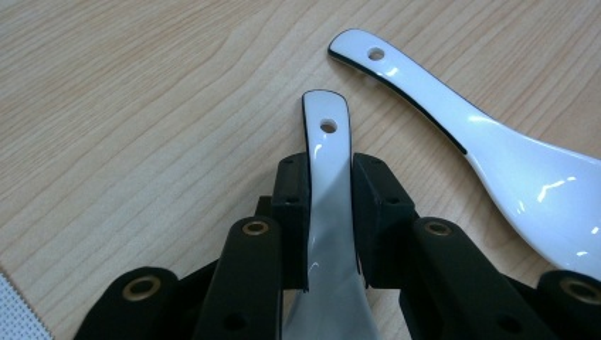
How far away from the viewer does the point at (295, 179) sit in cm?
8.4

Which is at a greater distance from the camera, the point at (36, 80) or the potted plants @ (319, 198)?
can't see any potted plants

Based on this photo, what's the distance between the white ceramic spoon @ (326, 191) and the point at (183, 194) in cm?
5.4

